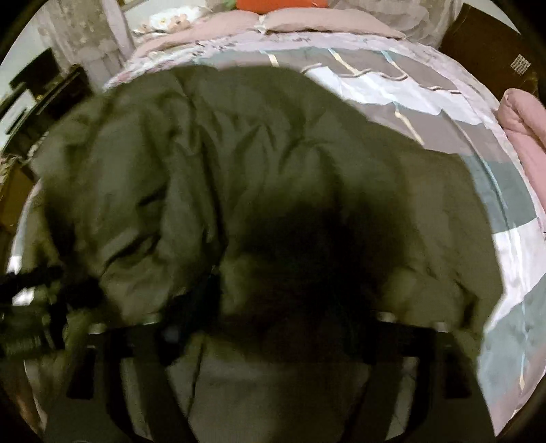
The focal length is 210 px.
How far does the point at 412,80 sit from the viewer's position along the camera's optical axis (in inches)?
14.17

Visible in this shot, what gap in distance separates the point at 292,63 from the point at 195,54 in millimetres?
383

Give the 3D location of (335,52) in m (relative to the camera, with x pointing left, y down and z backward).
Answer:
(-0.192, -0.499, -0.444)

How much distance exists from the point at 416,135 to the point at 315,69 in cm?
27.2

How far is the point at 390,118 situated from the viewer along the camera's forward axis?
27.9cm

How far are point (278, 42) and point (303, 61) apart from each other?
24.6 cm

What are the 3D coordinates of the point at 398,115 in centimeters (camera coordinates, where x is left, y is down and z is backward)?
(-22.5, -18.7, -28.3)

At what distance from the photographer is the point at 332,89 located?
1.079 feet

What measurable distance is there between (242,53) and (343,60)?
0.290m

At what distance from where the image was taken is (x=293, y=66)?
1.289 ft

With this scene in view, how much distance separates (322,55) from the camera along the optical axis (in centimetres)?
42.9

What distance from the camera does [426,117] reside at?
0.283m

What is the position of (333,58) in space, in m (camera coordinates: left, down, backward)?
(-0.170, -0.439, -0.417)

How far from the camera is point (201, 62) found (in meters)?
0.456

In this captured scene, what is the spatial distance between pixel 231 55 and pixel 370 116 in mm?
457

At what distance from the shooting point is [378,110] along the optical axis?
29.0 centimetres

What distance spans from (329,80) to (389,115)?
0.151 m

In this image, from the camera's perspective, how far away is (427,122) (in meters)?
0.277
